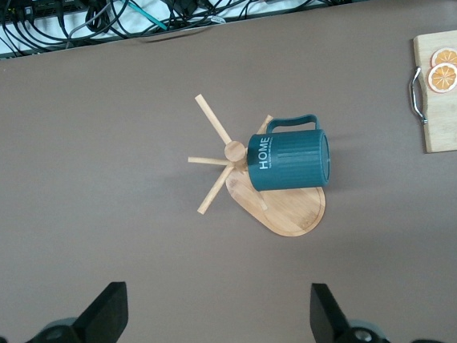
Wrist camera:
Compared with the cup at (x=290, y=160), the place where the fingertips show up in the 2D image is lower.
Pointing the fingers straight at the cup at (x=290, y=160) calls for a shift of 7.6 cm to the right and 7.2 cm up.
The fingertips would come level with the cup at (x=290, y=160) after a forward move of 23.6 cm.
